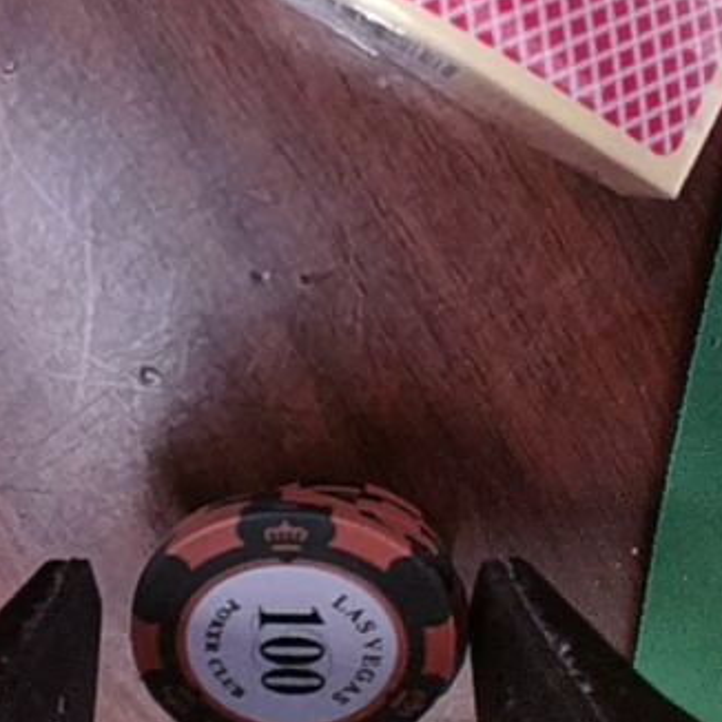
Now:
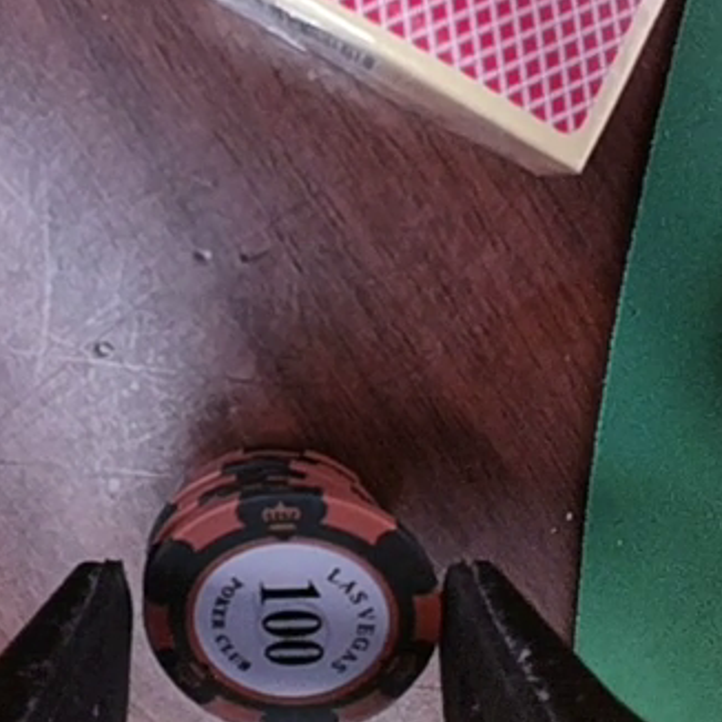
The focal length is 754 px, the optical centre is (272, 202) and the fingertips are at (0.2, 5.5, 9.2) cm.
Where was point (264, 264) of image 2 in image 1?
[327, 286]
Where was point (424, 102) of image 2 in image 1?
[506, 116]
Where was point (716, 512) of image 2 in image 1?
out of view
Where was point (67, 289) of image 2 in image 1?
[111, 309]
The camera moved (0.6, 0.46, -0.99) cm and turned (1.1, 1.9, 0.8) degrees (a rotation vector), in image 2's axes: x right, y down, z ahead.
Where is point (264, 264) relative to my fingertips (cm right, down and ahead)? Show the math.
Same point in image 1: (327, 286)
Lens distortion: small
Corrected for the turn = (327, 286) rotated by (-1.1, -1.9, -0.8) degrees = (303, 300)
Parallax in x = 303 − 264 = 39 px
Pixels from centre = 303 − 272 = 31 px
Depth = (focal length × move right − pixels from centre × move ahead) ÷ parallax = (754 × 0.6 − 31 × (-0.99)) ÷ 39 = (452.4 − (-30.69)) ÷ 39 = 483.09 ÷ 39 = 12.4 cm
Right of the camera = (x − centre x) × depth ÷ focal length = (264 − 272) × 12.4 ÷ 754 = -0.1 cm
Down from the camera = (y − centre y) × depth ÷ focal length = (264 − 202) × 12.4 ÷ 754 = 1.0 cm
From the fingertips = (right, down, depth) − fingertips = (-0.1, 1.0, 12.4) − (0.2, 5.5, 9.2) = (-0.3, -4.5, 3.2) cm
Between the fingers? no
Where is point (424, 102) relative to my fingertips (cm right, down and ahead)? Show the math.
Same point in image 1: (506, 116)
Lens distortion: too large to triangulate
Depth ≈ 10.9 cm
Right of the camera = (x − centre x) × depth ÷ focal length = (424 − 272) × 10.9 ÷ 754 = 2.2 cm
Down from the camera = (y − centre y) × depth ÷ focal length = (102 − 202) × 10.9 ÷ 754 = -1.4 cm
From the fingertips = (right, down, depth) − fingertips = (2.2, -1.4, 10.9) − (0.2, 5.5, 9.2) = (2.0, -6.9, 1.7) cm
Between the fingers? no
